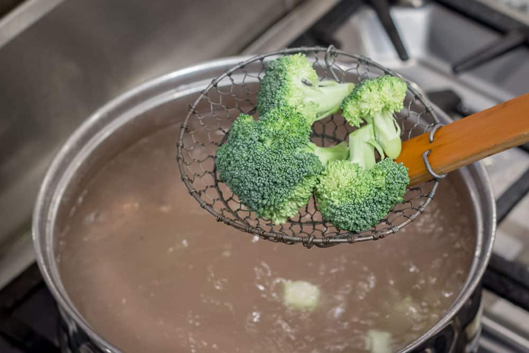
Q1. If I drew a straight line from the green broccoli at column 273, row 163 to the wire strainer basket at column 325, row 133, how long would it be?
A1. 12.4 centimetres

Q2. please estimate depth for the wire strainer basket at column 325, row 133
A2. 60.8 centimetres

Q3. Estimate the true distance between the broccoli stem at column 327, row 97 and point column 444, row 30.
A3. 24.4 centimetres

